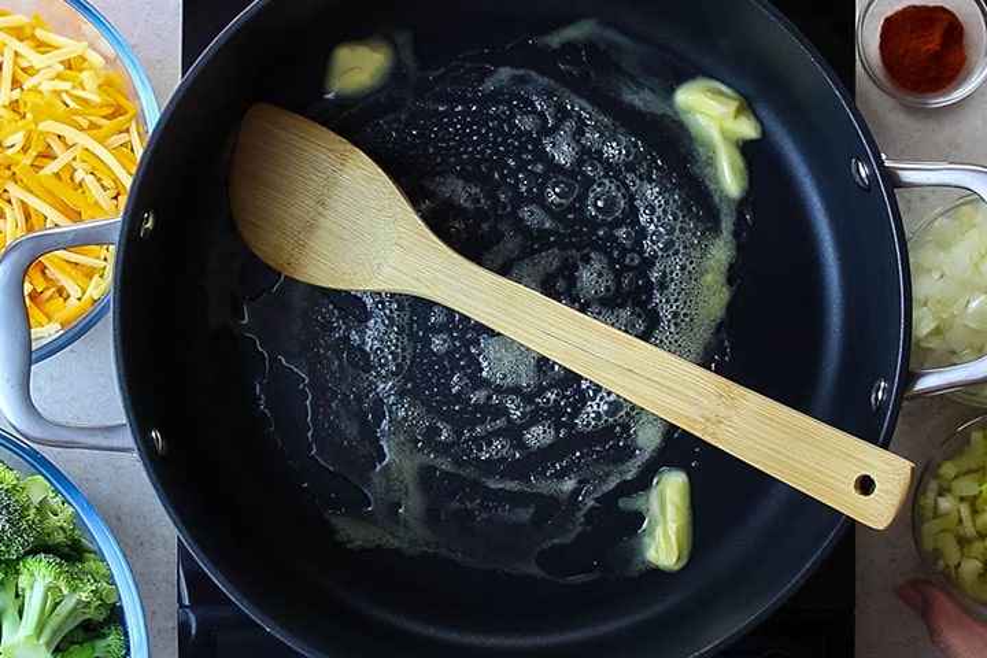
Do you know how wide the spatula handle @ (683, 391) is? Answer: 23 millimeters
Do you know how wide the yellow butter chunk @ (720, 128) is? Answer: 27 millimeters
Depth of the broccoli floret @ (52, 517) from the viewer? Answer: 724 millimeters
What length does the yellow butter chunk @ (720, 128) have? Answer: 53 millimeters
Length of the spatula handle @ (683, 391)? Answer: 213 millimeters
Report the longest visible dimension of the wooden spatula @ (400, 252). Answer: 301 millimeters
